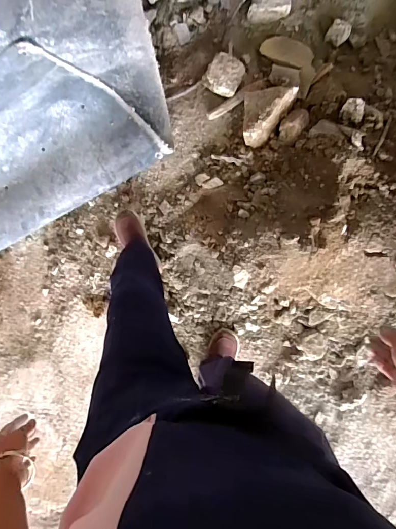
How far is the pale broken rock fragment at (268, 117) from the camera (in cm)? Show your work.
Opposite edges: (258, 90), (258, 147)
Actual size ≈ 18.1 cm
Size in pixels = 147 - 90 = 57 px
Focal length ≈ 370 px
Depth = focal length * actual size / size in pixels = 370 * 18.1 / 57 = 117.5 cm
